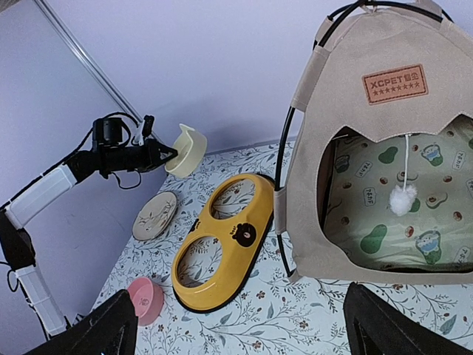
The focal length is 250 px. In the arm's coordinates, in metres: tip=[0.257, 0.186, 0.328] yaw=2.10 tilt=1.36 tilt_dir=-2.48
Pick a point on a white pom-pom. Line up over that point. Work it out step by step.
White pom-pom: pixel (404, 200)
Going straight down, the gripper lands: below the image
Gap right in the image ≈ 0.149 m
Gap up in the image ≈ 0.189 m
Image right, in the arm's axes = (cos(yaw), sin(yaw)) = (cos(2.10), sin(2.10)) = (-0.505, 0.863)
Image up, in the arm's axes = (-sin(yaw), cos(yaw)) = (-0.863, -0.505)
Move = gap right · image right + gap up · image up = 0.149 · (-0.505, 0.863) + 0.189 · (-0.863, -0.505) = (-0.238, 0.033) m
Goal = tip + move = (0.257, 0.186) + (-0.238, 0.033) = (0.019, 0.219) m
Distance to move = √((-0.238)² + 0.033²) = 0.240 m
Lined up before the move (within 0.02 m)? 0.240 ≥ 0.02, so no
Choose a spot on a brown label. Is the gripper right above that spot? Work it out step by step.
Brown label: pixel (401, 83)
Going straight down, the gripper lands: below the image
Gap right in the image ≈ 0.159 m
Gap up in the image ≈ 0.171 m
Image right, in the arm's axes = (cos(yaw), sin(yaw)) = (cos(2.10), sin(2.10)) = (-0.505, 0.863)
Image up, in the arm's axes = (-sin(yaw), cos(yaw)) = (-0.863, -0.505)
Move = gap right · image right + gap up · image up = 0.159 · (-0.505, 0.863) + 0.171 · (-0.863, -0.505) = (-0.228, 0.051) m
Goal = tip + move = (0.257, 0.186) + (-0.228, 0.051) = (0.029, 0.237) m
Distance to move = √((-0.228)² + 0.051²) = 0.234 m
Lined up (within 0.02 m)? 0.234 ≥ 0.02, so no
